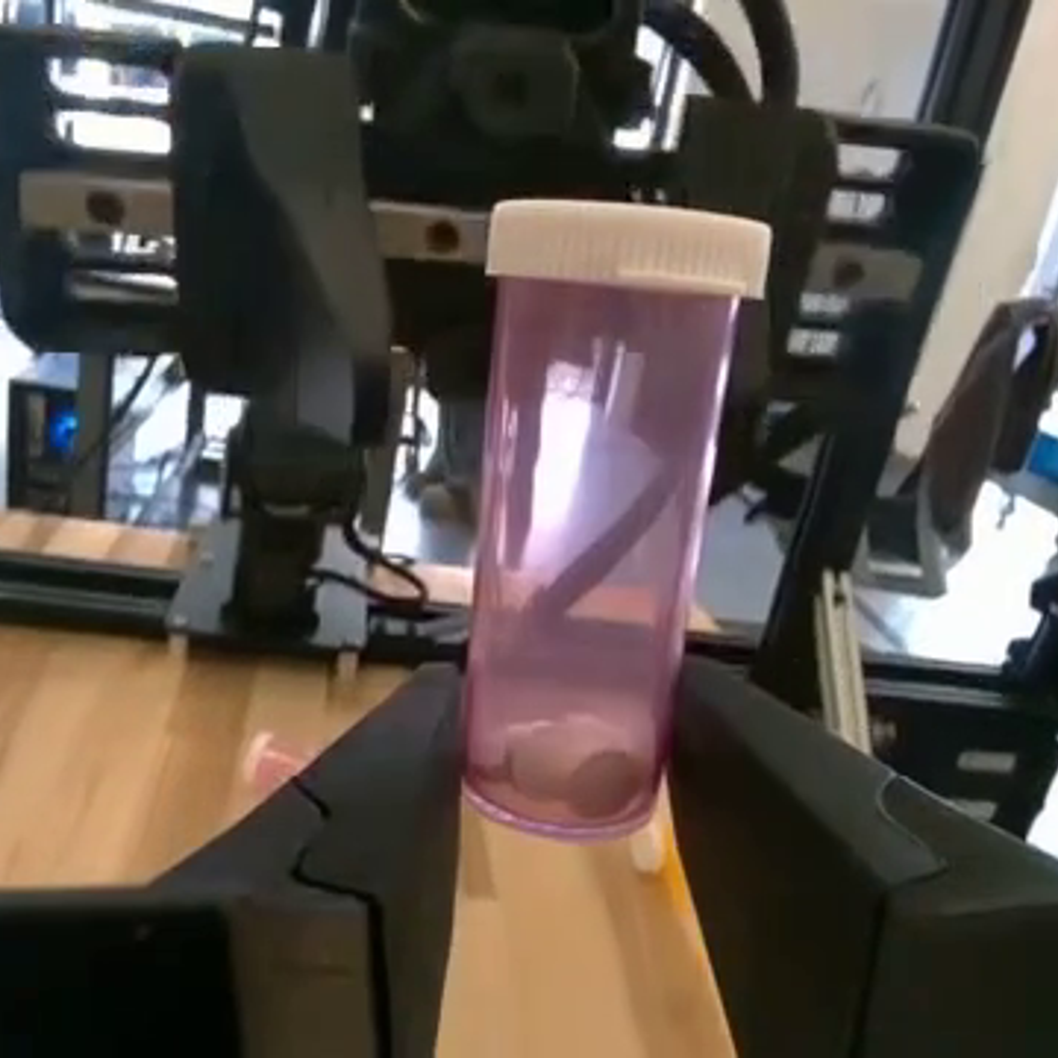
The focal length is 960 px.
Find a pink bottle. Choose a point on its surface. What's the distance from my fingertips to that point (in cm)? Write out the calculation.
Where the fingertips would meet: at (559, 704), depth ~ 11.0 cm
Pink bottle: at (627, 277), depth ~ 8.5 cm
Forward = object depth - fingertip depth = 8.5 - 11.0 = -2.5 cm
Right of the fingertips ~ 0.4 cm
Down from the fingertips ~ -4.2 cm
Straight-line distance = sqrt(forward**2 + right**2 + down**2) = sqrt((-2.5)**2 + 0.4**2 + (-4.2)**2) = 4.9 cm
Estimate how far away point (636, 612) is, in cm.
9.6
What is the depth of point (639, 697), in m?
0.098
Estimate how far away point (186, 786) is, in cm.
48.1
